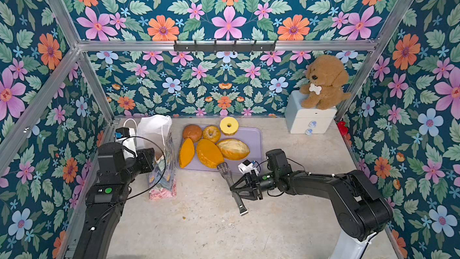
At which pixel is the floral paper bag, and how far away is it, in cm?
(156, 131), 90.9 cm
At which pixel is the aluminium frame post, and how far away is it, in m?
(359, 86), 1.088 m
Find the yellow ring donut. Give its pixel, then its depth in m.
(229, 125), 1.129 m
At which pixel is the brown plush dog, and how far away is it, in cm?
(328, 82), 92.7 cm
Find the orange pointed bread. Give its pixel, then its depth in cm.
(186, 154), 104.9 cm
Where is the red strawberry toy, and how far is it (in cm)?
(343, 130), 119.3 cm
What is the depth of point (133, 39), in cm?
94.6
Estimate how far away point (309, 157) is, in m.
1.072
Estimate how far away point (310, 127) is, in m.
1.105
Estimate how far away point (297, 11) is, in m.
0.863
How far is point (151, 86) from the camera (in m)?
1.127
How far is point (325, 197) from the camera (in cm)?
59.1
